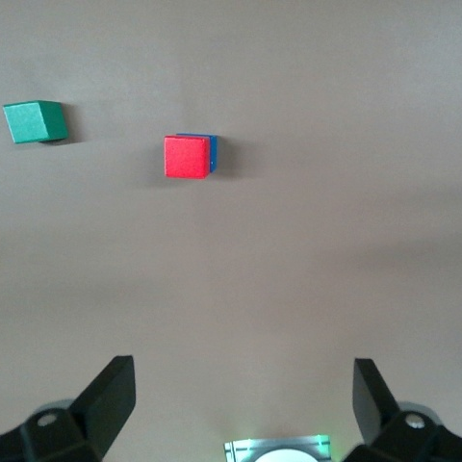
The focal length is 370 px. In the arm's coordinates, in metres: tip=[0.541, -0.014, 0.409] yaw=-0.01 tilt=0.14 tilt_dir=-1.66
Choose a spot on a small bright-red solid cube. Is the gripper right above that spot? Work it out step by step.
Small bright-red solid cube: pixel (186, 153)
Going straight down, the gripper lands at: (265, 203)
Offset right in the picture ≈ -0.084 m
Offset up in the picture ≈ 0.081 m
Picture right, in the arm's axes = (cos(yaw), sin(yaw)) = (cos(-0.01), sin(-0.01)) = (1.000, -0.010)
Picture up, in the arm's axes = (-sin(yaw), cos(yaw)) = (0.010, 1.000)
Move = offset right · picture right + offset up · picture up = -0.084 · (1.000, -0.010) + 0.081 · (0.010, 1.000) = (-0.083, 0.082) m
Goal = tip + move = (0.541, -0.014) + (-0.083, 0.082) = (0.458, 0.068) m
Distance to move = √((-0.083)² + 0.082²) = 0.117 m
Lined up (within 0.02 m)? 0.117 ≥ 0.02, so no
